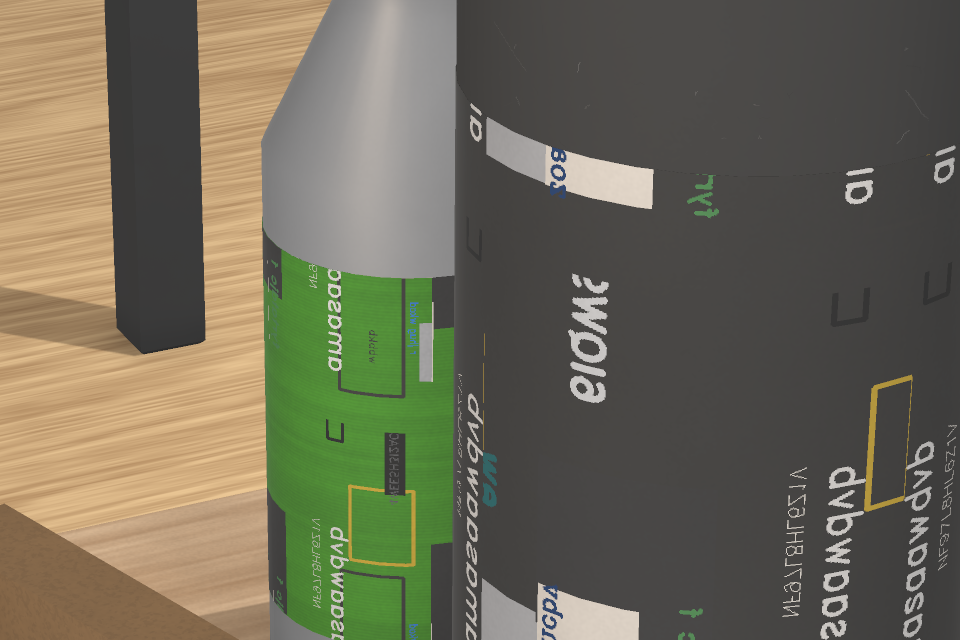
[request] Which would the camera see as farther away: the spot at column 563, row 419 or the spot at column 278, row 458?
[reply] spot at column 278, row 458
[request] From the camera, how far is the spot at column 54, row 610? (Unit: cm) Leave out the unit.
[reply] 46.5
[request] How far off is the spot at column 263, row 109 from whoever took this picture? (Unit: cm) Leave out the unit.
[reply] 342.1
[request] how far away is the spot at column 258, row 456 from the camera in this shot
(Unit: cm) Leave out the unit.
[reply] 273.0
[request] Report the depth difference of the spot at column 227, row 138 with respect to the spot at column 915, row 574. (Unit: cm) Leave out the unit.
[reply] 279.5
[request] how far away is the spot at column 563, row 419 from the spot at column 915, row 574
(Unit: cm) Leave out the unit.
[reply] 6.3
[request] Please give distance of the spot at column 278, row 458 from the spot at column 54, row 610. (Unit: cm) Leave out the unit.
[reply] 20.1
